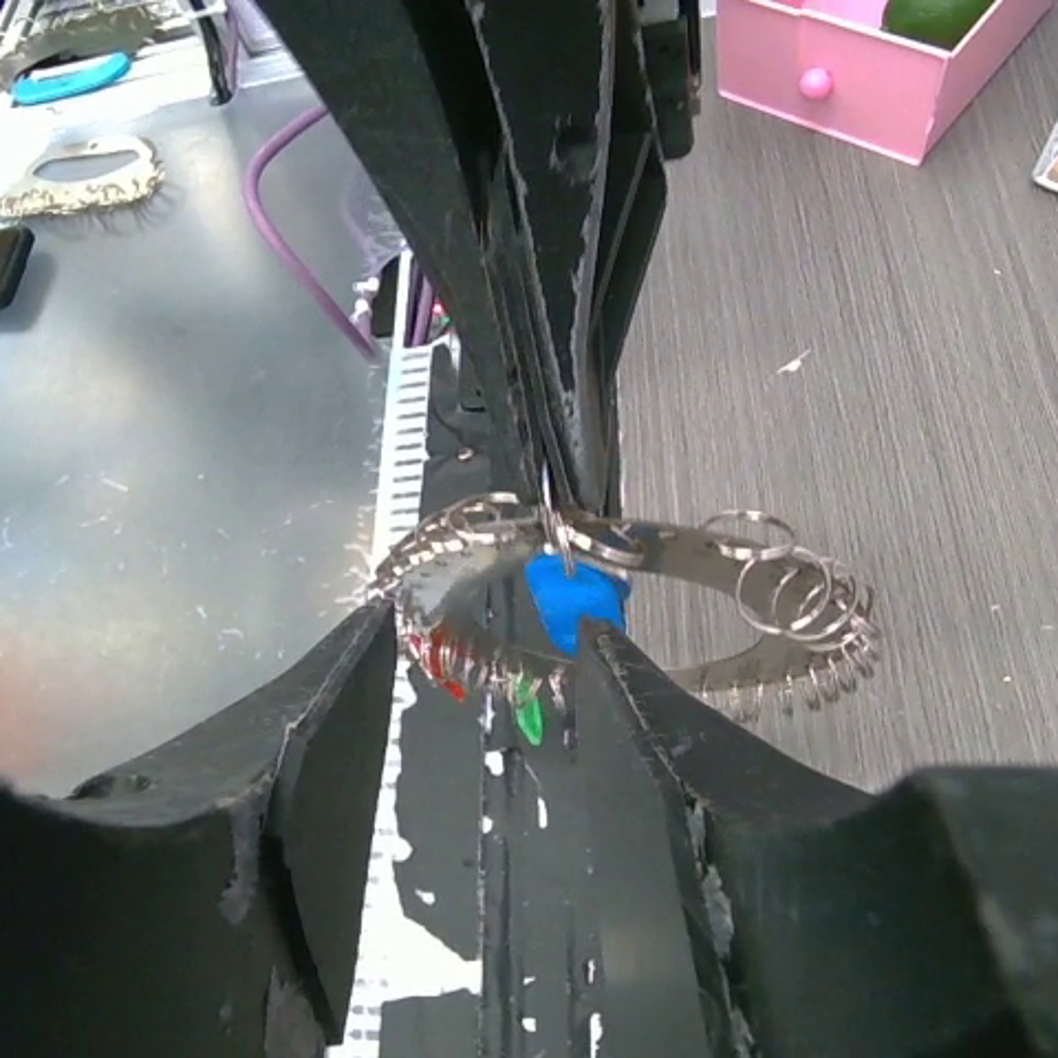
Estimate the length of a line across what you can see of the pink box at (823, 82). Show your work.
Real size ≈ 16.2 cm
Edges: (719, 82), (986, 82)
Size in pixels = 986 - 719 = 267 px
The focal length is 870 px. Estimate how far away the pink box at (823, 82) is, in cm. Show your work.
Distance from the camera = focal length × real size / size in pixels = 870 × 16.2 / 267 = 52.8 cm
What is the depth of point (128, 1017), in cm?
5.1
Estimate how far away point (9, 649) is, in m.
0.52
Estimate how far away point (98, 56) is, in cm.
79.0
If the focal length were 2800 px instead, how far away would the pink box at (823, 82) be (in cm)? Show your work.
Distance from the camera = focal length × real size / size in pixels = 2800 × 16.2 / 267 = 169.9 cm
